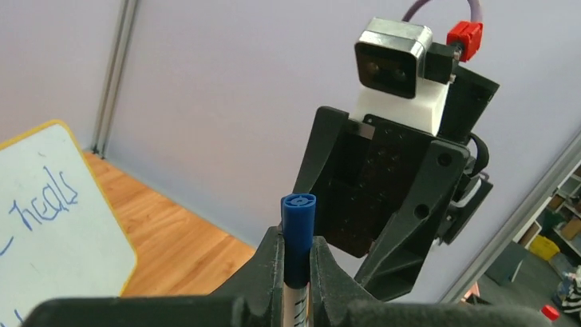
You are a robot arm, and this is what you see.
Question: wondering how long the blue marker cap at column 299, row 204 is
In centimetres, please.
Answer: It's about 3 centimetres long.

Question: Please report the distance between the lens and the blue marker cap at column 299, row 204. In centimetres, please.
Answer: 12 centimetres from the camera.

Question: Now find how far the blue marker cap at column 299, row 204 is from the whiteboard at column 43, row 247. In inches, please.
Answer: 18 inches or so.

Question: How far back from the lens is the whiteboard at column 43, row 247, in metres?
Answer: About 0.42 metres from the camera.

